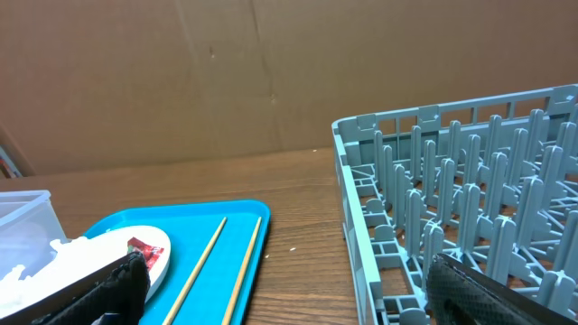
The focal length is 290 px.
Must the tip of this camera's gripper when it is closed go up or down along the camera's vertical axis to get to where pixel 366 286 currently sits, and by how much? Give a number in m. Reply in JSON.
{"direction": "down", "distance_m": 0.045}

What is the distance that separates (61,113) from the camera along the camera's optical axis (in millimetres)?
717

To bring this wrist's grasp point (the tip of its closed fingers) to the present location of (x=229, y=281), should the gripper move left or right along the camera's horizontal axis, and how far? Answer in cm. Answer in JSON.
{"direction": "left", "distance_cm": 6.5}

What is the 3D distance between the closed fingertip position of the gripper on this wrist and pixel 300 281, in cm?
24.6

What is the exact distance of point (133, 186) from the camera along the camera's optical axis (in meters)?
0.632

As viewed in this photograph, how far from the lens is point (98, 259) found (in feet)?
1.291

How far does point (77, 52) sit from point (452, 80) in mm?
766

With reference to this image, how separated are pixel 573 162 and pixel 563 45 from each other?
0.813 ft

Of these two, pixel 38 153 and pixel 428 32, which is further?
pixel 38 153

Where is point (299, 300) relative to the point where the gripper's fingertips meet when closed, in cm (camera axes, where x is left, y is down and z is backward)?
(-1.3, 10.7, -20.3)

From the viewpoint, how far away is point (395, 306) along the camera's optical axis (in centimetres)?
25.8

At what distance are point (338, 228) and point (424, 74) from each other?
33.7 centimetres

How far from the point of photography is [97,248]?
408mm

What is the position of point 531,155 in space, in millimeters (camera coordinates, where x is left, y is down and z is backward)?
(-319, -7, -377)

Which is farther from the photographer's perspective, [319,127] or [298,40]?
[319,127]

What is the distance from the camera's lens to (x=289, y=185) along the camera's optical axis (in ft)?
1.676

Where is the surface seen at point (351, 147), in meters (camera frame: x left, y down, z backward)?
(-0.105, -0.022, -0.472)

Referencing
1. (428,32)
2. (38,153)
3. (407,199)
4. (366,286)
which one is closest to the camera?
(366,286)

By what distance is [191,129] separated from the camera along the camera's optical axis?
664 millimetres

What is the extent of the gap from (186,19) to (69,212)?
0.442m

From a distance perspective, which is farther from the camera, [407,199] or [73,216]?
[73,216]

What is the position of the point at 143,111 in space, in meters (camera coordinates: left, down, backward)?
(0.328, -0.114, -0.667)

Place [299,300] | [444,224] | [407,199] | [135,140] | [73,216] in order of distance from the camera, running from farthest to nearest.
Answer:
[135,140], [73,216], [444,224], [299,300], [407,199]

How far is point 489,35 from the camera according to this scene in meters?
0.483

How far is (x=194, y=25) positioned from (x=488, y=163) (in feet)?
1.784

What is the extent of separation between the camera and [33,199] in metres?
0.389

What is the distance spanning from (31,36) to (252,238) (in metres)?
0.680
